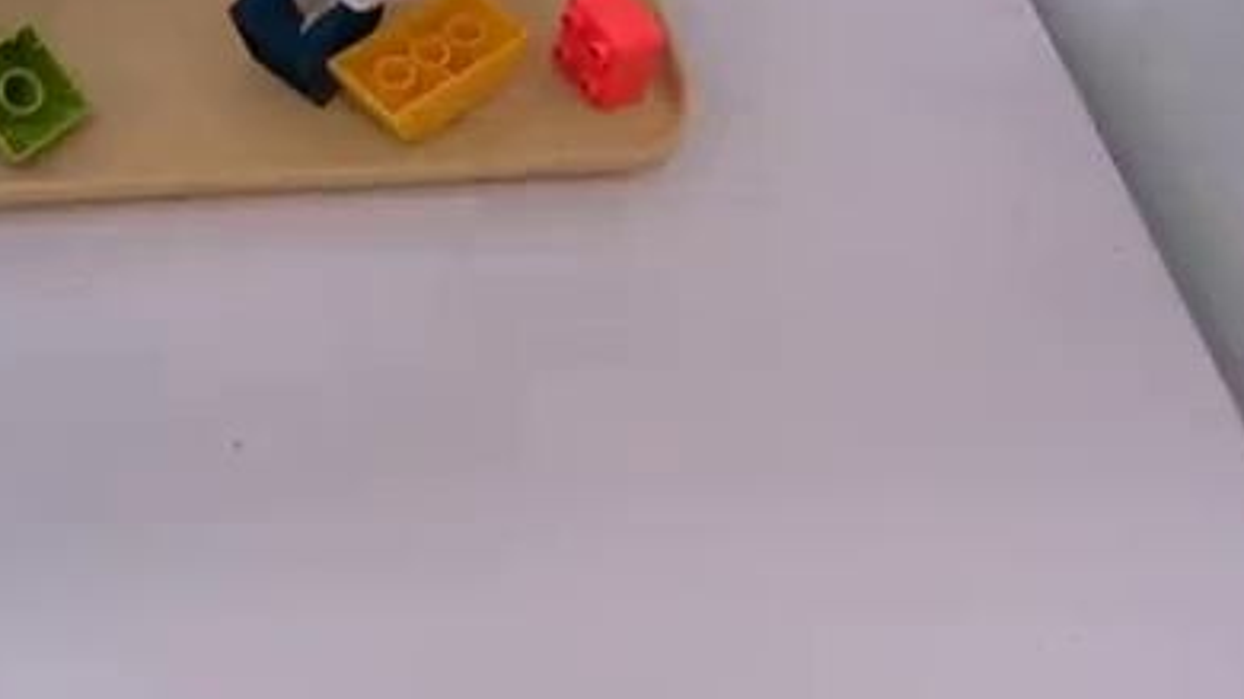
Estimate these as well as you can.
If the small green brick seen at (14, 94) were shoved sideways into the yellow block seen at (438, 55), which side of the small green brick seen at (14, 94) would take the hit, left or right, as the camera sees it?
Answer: right
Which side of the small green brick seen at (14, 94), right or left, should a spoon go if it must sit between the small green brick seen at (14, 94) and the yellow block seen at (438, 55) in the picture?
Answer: right
